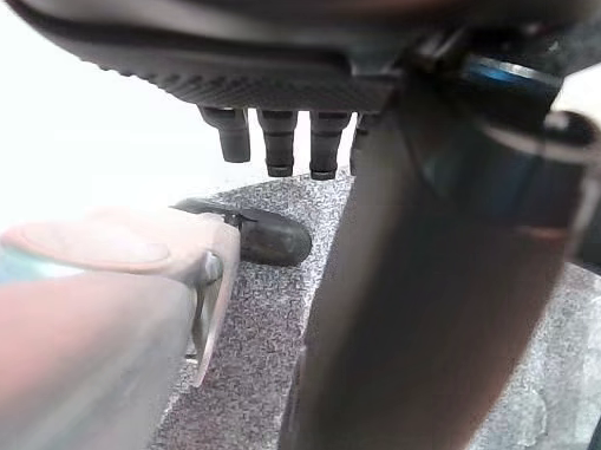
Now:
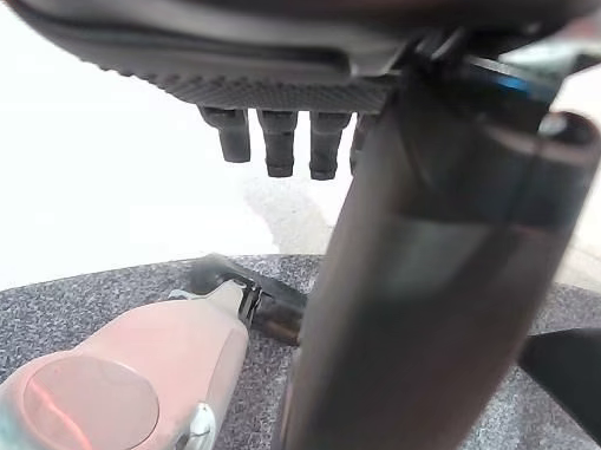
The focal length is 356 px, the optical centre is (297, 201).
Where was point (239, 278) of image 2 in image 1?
[216, 210]
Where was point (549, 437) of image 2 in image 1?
hidden
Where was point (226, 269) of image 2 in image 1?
[202, 205]
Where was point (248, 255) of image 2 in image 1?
[222, 192]
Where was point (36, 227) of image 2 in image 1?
[0, 213]
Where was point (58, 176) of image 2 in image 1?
[10, 159]
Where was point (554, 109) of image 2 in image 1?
on the gripper
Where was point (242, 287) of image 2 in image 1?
[221, 215]
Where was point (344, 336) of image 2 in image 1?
on the gripper
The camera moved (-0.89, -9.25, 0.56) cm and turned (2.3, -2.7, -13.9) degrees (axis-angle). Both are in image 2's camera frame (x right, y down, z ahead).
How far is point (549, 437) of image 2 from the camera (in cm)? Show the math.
In image 1: hidden, so can't triangulate
Depth ≈ 53.3 cm
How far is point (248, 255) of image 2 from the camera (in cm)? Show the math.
In image 1: (222, 192)
Lens distortion: small
With the camera's turn undone = (222, 192) rotated by (-2.3, 2.7, 13.9) degrees = (242, 191)
Shift in y = 191 − 255 = -64 px
Pixels from centre = 191 − 201 = -10 px
Depth = (focal length × move down − pixels from centre × move ahead) ÷ shift = (356 × (-9.25) − (-10) × 0.56) ÷ (-64) = (-3293 − (-5.6)) ÷ (-64) = -3287.4 ÷ (-64) = 51.4 cm
